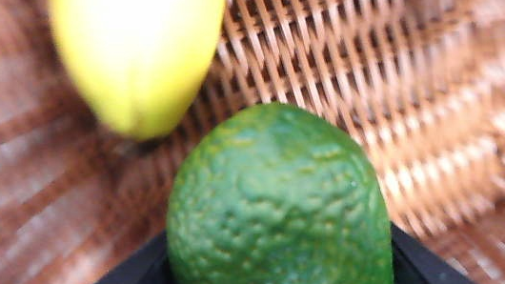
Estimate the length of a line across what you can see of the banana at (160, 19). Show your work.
Physical span ~ 4.2 cm
Edge pixels: (50, 19), (222, 19)
Span in pixels = 222 - 50 = 172 px
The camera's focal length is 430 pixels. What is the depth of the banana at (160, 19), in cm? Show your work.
Depth = focal length * physical span / span in pixels = 430 * 4.2 / 172 = 10.5 cm
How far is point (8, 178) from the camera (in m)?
0.12
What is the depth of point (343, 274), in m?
0.08
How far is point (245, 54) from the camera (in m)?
0.14
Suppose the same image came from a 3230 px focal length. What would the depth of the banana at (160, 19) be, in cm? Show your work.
Depth = focal length * physical span / span in pixels = 3230 * 4.2 / 172 = 78.9 cm
